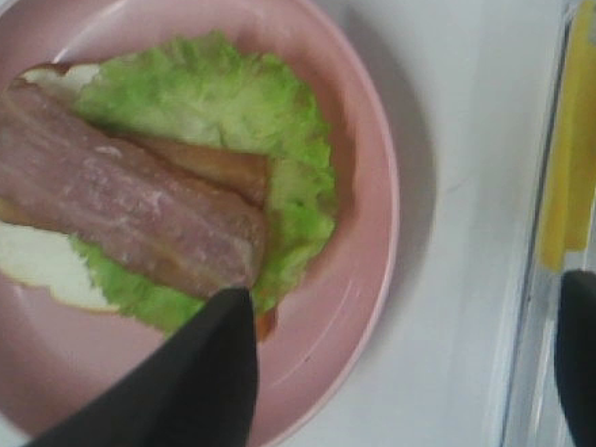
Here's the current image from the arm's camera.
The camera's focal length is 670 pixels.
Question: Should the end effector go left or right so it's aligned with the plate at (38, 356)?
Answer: left

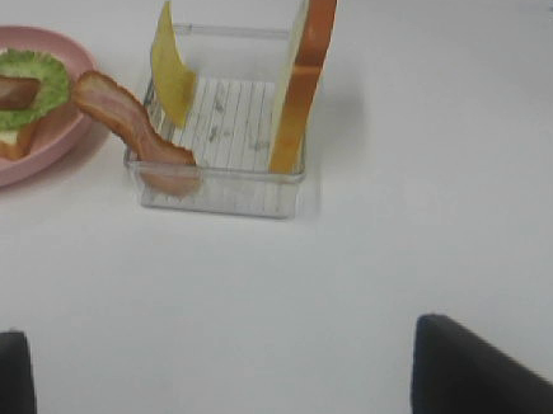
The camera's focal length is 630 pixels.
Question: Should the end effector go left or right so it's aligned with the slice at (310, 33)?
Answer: right

